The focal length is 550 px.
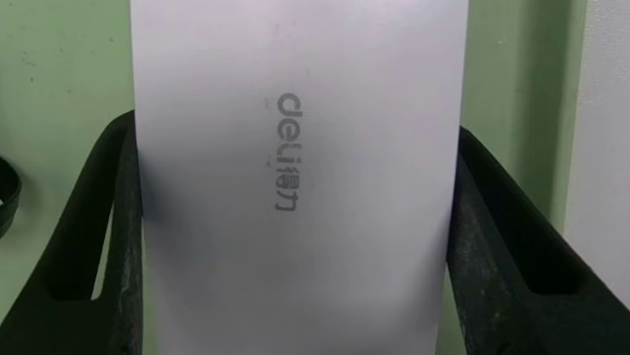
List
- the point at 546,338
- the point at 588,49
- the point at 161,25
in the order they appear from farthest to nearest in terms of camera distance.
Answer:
the point at 588,49, the point at 161,25, the point at 546,338

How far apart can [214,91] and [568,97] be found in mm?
74

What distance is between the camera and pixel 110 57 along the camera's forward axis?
0.127 metres

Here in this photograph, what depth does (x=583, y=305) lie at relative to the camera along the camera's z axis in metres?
0.078

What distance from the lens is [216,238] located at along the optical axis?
0.106 m

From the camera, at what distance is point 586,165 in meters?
0.135

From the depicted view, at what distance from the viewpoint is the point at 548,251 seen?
8.8 centimetres

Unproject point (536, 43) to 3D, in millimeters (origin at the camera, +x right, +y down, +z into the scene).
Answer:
(47, -29, 122)

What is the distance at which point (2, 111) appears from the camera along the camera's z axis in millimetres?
133

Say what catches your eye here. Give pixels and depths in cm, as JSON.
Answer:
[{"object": "flat white rounded box", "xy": [300, 51], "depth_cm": 9.4}]

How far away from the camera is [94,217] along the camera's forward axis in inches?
3.37

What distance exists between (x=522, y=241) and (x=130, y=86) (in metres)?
0.092

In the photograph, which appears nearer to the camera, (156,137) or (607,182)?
(156,137)

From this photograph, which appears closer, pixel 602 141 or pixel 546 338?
pixel 546 338

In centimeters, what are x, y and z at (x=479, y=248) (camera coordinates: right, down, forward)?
(2.5, 1.1, 9.2)

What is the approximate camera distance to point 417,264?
0.107 m

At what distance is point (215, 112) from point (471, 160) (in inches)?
1.86
